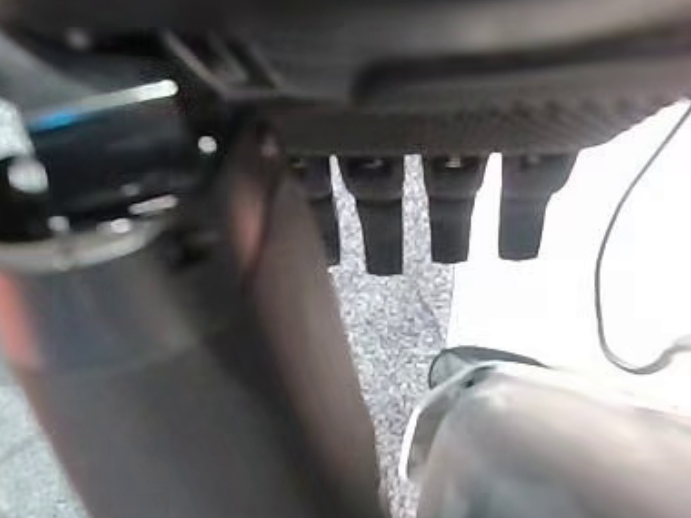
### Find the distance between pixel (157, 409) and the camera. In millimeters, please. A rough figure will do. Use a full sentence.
The camera is separated from pixel (157, 409) by 66 mm.

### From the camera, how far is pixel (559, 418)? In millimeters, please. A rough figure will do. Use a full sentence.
Pixel (559, 418) has a depth from the camera of 103 mm.

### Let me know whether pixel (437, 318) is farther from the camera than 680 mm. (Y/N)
N.

